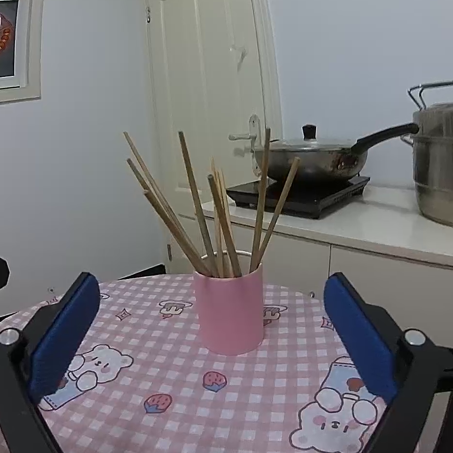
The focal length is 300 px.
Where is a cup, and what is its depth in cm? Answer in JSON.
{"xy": [230, 305], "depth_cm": 30.4}
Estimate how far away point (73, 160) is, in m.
1.552
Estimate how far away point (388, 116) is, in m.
0.798
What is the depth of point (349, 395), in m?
0.224
